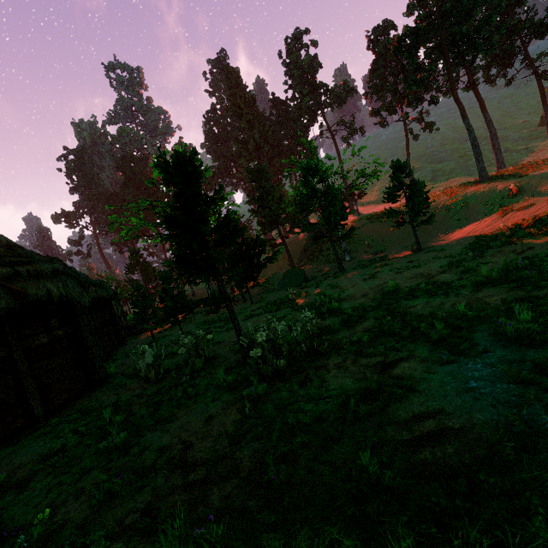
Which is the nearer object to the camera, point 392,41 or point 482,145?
point 392,41

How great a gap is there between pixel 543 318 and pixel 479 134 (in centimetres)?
7253

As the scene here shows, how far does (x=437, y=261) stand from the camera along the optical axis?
12898 millimetres

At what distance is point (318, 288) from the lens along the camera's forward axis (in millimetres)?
16562

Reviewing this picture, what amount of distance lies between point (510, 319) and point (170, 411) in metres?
6.81

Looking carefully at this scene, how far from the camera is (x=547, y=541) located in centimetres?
154

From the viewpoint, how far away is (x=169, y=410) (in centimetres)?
616

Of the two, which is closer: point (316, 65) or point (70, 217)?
point (316, 65)

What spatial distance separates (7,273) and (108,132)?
72.1m

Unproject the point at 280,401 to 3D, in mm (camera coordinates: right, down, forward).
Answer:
(113, 2244, 4836)

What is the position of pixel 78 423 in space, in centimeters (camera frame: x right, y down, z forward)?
(-456, 348, 639)

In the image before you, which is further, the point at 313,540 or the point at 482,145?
the point at 482,145

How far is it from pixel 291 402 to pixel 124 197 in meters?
63.9

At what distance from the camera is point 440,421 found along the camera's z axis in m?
3.15

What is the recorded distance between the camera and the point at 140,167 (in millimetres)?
54812

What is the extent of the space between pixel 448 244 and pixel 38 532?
20356 millimetres

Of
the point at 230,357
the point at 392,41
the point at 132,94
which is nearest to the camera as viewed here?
the point at 230,357

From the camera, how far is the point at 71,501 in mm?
3955

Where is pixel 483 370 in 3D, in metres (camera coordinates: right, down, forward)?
(2.93, 1.35, 3.84)

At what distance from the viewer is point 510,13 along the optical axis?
111 feet

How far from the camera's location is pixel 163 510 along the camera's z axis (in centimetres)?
321

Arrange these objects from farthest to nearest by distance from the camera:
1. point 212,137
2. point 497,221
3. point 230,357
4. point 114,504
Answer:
point 212,137 → point 497,221 → point 230,357 → point 114,504

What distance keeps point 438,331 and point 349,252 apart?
24692 millimetres
